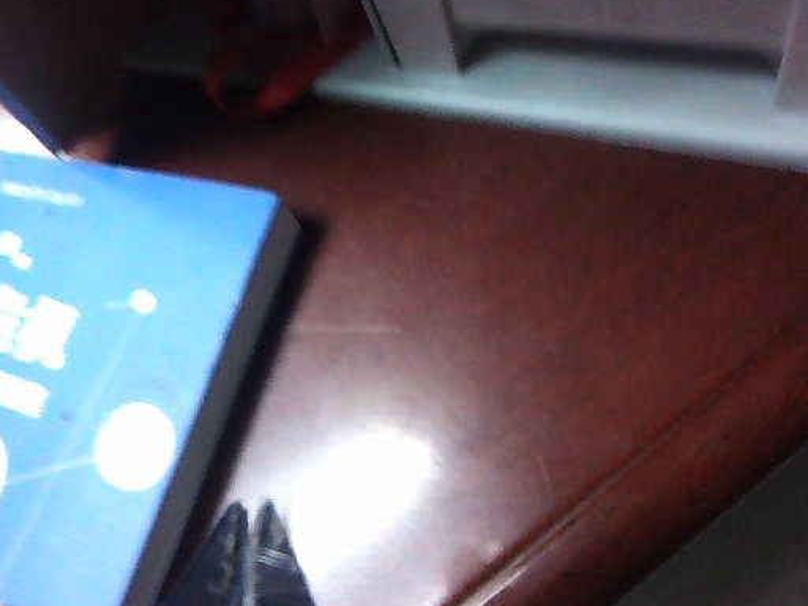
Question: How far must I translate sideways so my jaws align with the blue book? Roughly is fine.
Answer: Relative to the jaws, the side-to-side position of the blue book is 0.08 metres left.

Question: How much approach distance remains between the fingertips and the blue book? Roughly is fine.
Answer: Looking down the gripper's axis, the fingertips are behind the blue book by 0.10 metres.

